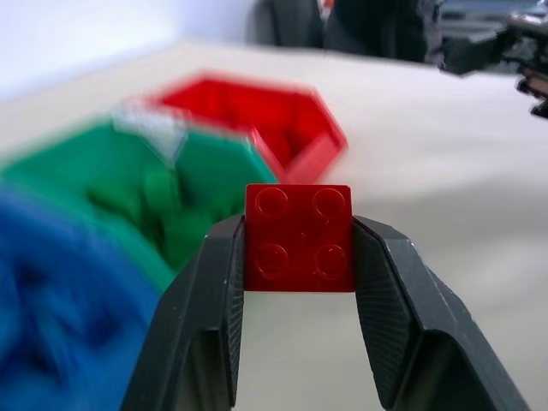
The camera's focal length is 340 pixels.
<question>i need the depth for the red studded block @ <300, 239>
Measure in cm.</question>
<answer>9.8</answer>
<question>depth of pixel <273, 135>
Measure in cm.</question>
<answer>36.3</answer>
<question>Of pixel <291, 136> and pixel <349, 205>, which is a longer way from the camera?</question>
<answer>pixel <291, 136></answer>
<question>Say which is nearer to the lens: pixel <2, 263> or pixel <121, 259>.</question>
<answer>pixel <121, 259></answer>
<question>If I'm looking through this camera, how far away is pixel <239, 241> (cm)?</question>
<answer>8.9</answer>
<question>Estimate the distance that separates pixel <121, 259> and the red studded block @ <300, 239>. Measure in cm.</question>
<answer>9.7</answer>
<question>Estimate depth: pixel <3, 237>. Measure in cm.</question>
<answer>20.2</answer>
